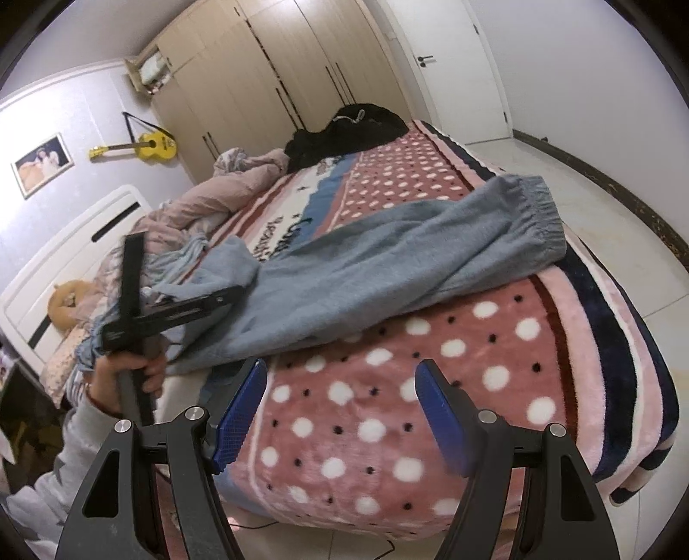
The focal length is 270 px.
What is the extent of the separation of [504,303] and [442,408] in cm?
14.6

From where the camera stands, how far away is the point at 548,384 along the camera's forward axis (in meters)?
0.123

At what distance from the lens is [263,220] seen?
2.404 ft

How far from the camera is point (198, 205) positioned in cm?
93.5

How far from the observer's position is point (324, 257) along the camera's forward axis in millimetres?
356

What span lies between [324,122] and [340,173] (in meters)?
1.425

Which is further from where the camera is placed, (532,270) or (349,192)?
(349,192)

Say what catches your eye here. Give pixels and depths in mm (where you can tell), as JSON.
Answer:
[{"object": "elastic waistband", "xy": [538, 216], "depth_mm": 182}, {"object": "pink polka-dot blanket", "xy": [474, 388], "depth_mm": 154}, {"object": "crumpled pink duvet", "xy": [215, 194], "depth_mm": 975}, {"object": "white door", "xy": [452, 65]}]

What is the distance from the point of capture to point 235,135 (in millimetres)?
1906

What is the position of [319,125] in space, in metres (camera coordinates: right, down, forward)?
(-0.155, -1.347, 1.823)

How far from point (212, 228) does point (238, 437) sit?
110.7 cm

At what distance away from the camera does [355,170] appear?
71.2 cm

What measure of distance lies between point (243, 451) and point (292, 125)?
2229 millimetres

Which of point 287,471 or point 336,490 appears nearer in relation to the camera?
point 336,490

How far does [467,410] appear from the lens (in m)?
0.074

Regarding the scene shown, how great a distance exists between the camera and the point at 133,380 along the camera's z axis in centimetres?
20.9

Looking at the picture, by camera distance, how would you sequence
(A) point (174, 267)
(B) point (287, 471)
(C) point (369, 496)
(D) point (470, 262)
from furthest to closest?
(A) point (174, 267) > (D) point (470, 262) > (B) point (287, 471) > (C) point (369, 496)

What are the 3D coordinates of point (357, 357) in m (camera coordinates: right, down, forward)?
(0.016, 0.054, 0.220)
